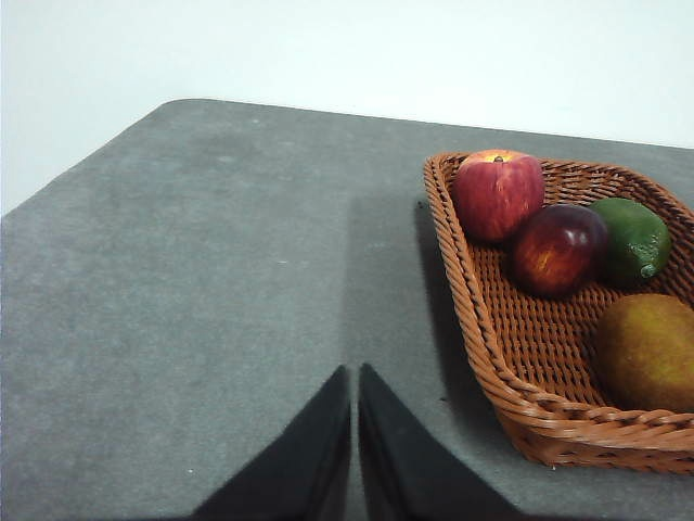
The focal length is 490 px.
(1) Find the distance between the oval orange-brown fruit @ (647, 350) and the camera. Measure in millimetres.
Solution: 245 mm
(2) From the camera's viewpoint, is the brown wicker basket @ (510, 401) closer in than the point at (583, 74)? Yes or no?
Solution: yes
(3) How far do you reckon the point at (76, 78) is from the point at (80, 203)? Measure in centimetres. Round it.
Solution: 35 cm
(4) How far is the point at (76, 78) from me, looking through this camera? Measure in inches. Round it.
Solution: 26 in
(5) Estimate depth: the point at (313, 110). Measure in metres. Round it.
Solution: 0.71 m
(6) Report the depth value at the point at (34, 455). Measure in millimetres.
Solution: 220 mm
